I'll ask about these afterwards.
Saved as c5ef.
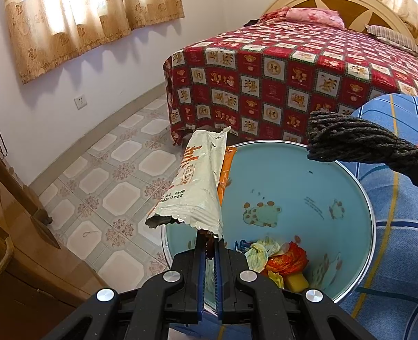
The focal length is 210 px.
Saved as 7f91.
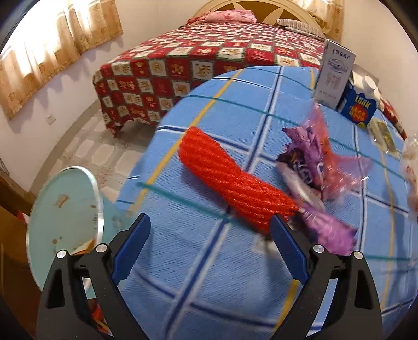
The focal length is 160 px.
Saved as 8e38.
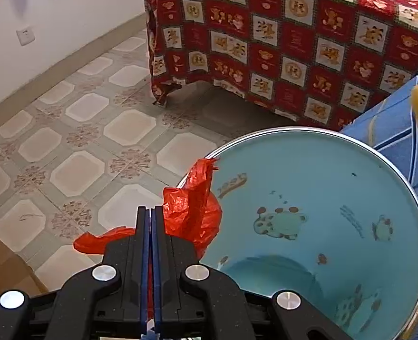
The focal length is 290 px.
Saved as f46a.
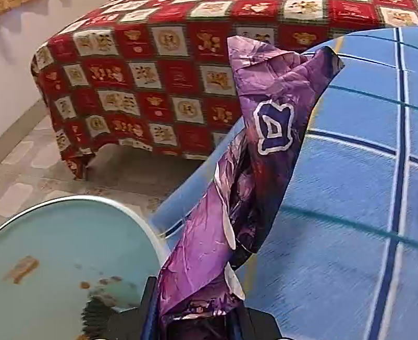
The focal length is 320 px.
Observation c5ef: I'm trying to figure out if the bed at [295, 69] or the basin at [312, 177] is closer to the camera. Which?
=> The basin.
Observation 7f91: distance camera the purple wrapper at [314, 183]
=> 0.121 m.
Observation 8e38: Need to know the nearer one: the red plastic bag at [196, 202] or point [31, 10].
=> The red plastic bag at [196, 202].
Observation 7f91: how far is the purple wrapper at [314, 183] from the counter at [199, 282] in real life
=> 0.126 m.
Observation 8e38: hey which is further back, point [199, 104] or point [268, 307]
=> Point [199, 104].
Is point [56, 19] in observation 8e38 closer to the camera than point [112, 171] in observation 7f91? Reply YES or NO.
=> NO.
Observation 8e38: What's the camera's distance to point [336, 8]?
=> 0.587 m.
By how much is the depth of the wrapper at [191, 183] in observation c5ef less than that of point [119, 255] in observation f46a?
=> 0.171 m.
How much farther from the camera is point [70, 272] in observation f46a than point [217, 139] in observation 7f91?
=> 0.130 m.
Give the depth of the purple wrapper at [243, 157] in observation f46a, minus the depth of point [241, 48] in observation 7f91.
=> -0.309 m.
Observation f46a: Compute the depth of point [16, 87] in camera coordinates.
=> 1.577 m.
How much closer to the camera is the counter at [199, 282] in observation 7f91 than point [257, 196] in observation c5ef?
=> 0.237 m.
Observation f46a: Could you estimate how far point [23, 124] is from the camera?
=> 1.649 m.
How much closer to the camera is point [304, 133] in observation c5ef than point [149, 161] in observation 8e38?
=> 0.279 m.
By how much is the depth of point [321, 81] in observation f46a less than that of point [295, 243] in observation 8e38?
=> 0.250 m.
